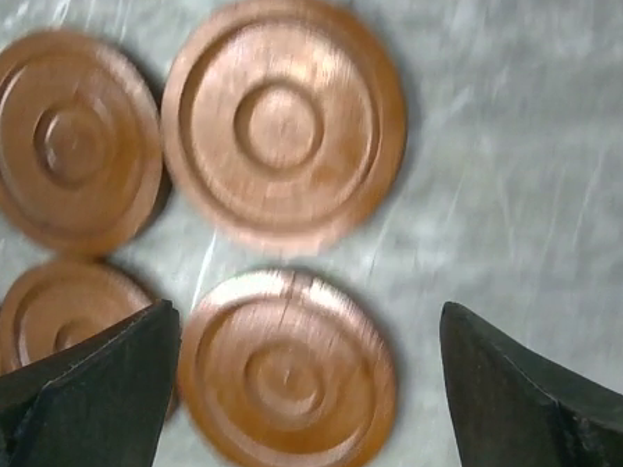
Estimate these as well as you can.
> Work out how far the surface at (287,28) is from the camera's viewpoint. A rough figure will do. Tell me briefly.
Approximately 9 inches.
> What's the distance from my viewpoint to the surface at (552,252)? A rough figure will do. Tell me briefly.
Its depth is about 9 inches.
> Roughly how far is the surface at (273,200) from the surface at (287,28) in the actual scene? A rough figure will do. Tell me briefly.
3 inches or so.
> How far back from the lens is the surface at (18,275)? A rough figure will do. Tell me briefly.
Around 12 inches.
